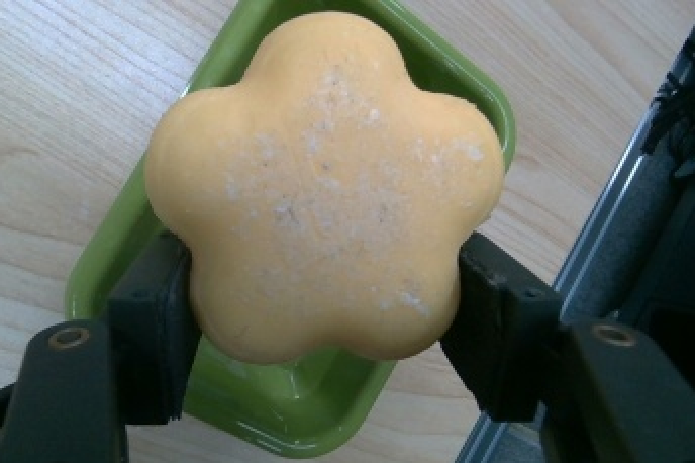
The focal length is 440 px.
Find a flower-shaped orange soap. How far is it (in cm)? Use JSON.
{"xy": [324, 170], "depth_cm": 6.9}
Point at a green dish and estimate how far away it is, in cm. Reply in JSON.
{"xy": [295, 407], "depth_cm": 14.3}
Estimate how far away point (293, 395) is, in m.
0.149
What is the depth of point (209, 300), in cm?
7.6
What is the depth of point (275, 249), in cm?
7.1
